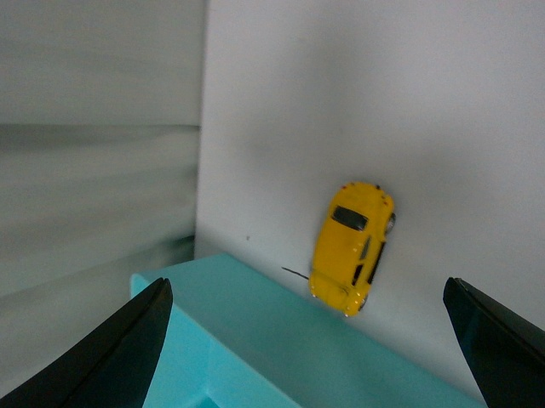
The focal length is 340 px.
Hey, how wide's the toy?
0.049 metres
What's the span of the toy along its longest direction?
0.103 metres
